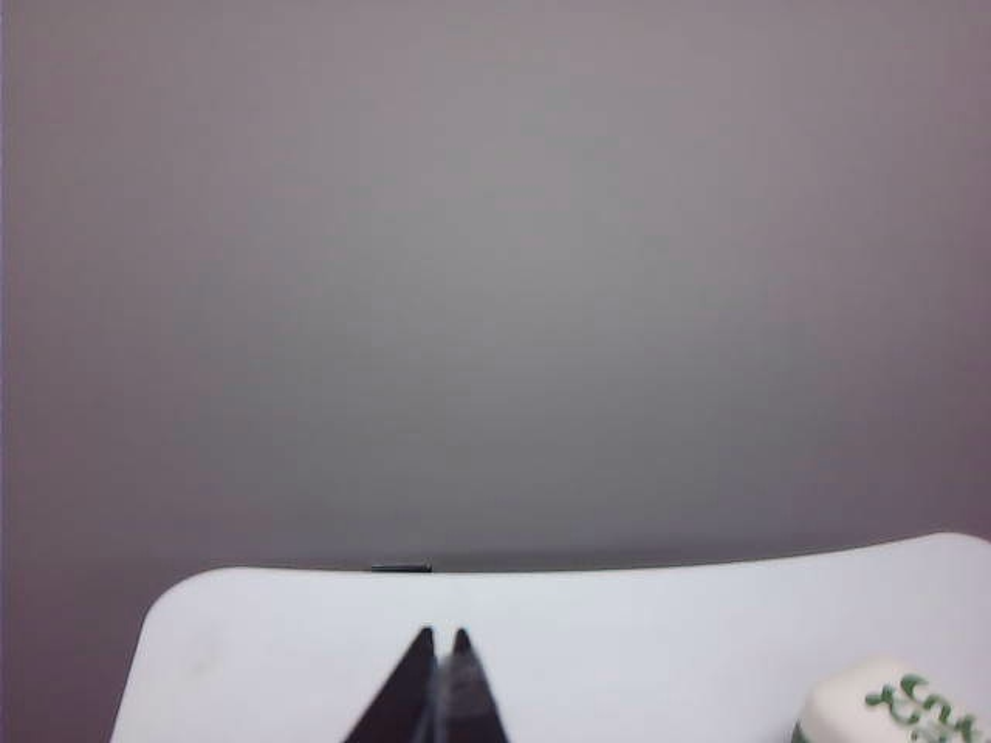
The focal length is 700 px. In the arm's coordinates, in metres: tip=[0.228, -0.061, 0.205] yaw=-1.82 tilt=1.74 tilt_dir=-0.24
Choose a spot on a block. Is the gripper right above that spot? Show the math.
Block: at (894, 709)
Where the gripper would land: below the image
Error right in the image: about 0.228 m
Error up in the image: about 0.216 m
Image right, in the arm's axes = (cos(yaw), sin(yaw)) = (cos(-1.82), sin(-1.82)) = (-0.247, -0.969)
Image up, in the arm's axes = (-sin(yaw), cos(yaw)) = (0.969, -0.247)
Move = error right * image right + error up * image up = 0.228 * (-0.247, -0.969) + 0.216 * (0.969, -0.247) = (0.153, -0.274) m
Goal = tip + move = (0.228, -0.061) + (0.153, -0.274) = (0.381, -0.335) m
Distance to move = sqrt(0.153^2 + (-0.274)^2) = 0.314 m
Lined up (within 0.02 m)? 0.314 >= 0.02, so no
